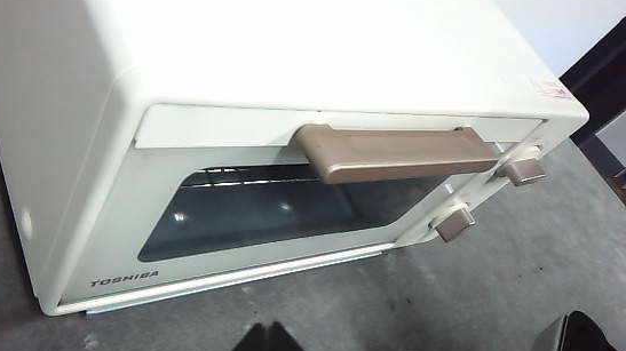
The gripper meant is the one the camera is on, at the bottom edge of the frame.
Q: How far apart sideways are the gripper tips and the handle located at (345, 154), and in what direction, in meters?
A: Right: 0.033 m.
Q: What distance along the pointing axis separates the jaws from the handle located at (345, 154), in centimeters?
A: 11.8 cm.
